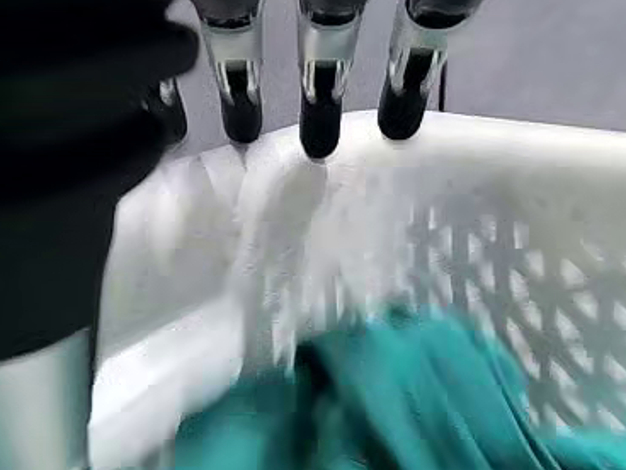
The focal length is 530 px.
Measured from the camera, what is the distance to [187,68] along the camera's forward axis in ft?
0.213

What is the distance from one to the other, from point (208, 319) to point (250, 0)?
0.099m

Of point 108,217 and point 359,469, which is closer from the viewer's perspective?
point 108,217

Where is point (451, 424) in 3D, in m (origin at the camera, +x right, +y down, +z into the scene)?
(0.041, 0.057, 0.160)

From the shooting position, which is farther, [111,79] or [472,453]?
[472,453]

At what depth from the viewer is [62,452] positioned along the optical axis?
70 millimetres

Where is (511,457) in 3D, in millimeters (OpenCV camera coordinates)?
(57, 64, 155)

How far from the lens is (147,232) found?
0.479 ft

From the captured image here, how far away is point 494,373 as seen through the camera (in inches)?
6.96

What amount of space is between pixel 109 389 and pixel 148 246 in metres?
0.043

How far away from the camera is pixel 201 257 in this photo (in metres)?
0.157

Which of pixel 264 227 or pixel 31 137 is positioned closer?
pixel 31 137

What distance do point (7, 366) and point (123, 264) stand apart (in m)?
0.089

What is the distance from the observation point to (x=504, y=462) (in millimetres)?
154

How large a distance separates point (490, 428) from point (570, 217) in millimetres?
67

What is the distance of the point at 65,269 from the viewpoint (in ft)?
0.196

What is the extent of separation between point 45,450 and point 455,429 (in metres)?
0.124

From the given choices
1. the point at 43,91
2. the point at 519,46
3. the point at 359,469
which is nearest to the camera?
the point at 43,91

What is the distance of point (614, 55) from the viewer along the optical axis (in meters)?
0.358

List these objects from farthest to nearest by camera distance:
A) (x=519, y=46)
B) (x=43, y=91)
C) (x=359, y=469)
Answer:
(x=519, y=46) > (x=359, y=469) > (x=43, y=91)

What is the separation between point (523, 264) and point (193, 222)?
108 mm

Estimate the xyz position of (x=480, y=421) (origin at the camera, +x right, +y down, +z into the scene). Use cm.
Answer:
(5.0, 5.6, 16.1)

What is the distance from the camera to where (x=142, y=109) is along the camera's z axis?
0.200 feet
